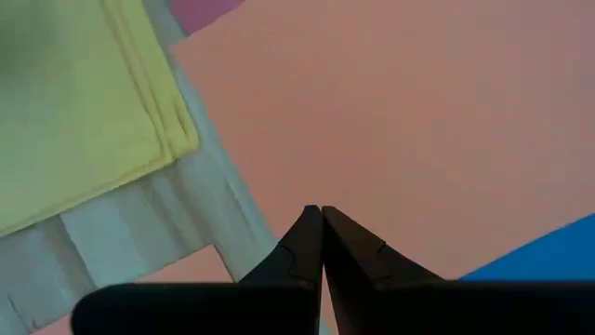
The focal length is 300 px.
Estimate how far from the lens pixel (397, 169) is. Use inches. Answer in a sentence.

Seen from the camera, pixel (397, 169) lies at a depth of 8.0 in.

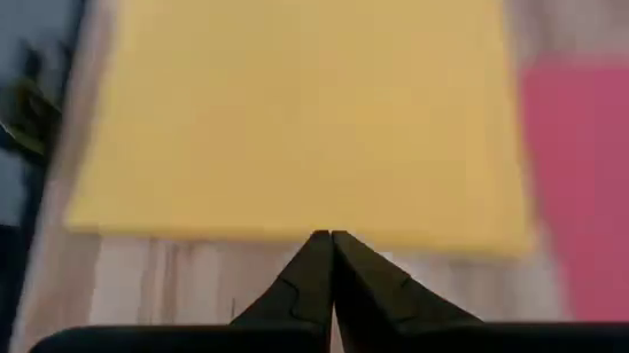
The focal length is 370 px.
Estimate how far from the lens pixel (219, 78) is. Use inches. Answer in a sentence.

Seen from the camera, pixel (219, 78) lies at a depth of 12.3 in.

